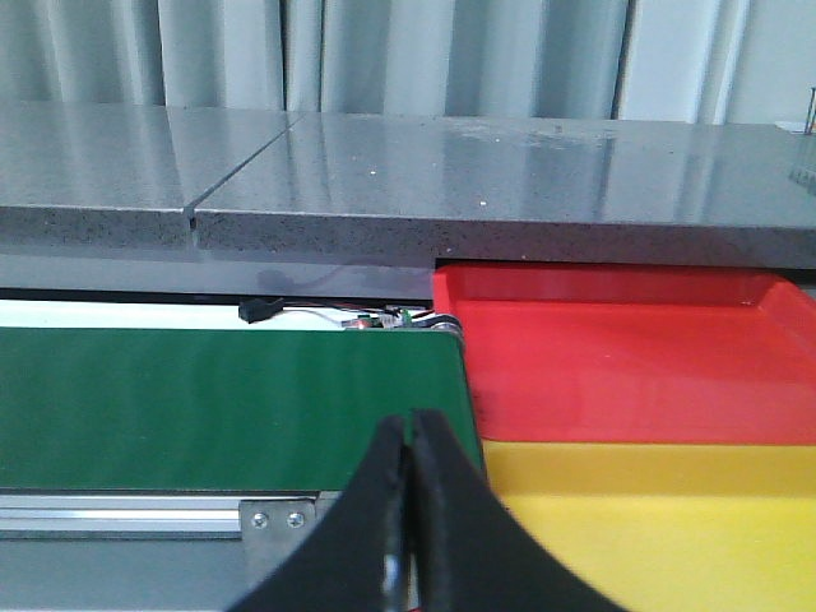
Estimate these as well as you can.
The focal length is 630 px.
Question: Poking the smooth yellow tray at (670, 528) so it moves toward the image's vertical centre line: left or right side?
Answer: right

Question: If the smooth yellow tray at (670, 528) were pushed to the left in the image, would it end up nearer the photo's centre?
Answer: yes

